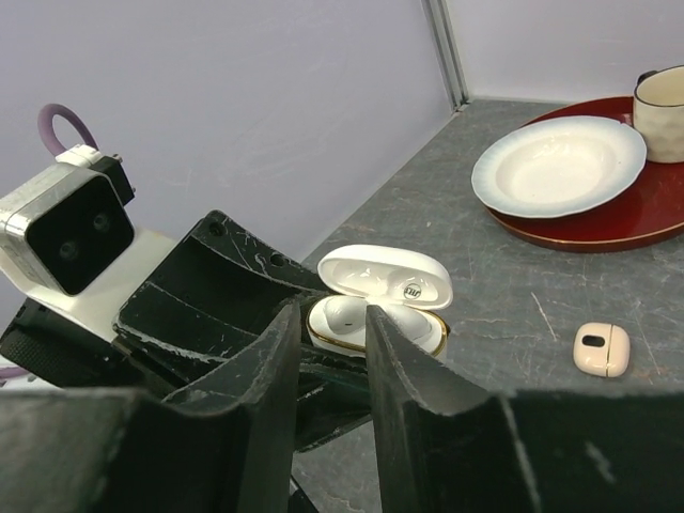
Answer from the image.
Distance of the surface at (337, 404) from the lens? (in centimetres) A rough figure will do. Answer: approx. 16 centimetres
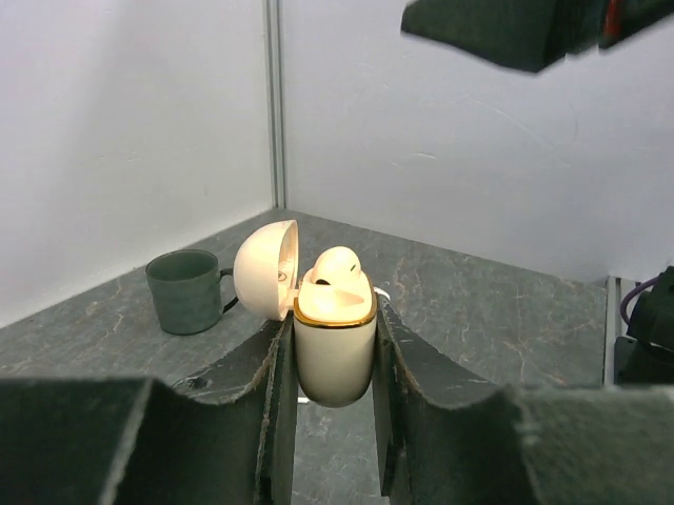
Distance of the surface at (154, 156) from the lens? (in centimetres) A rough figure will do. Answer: approx. 73 centimetres
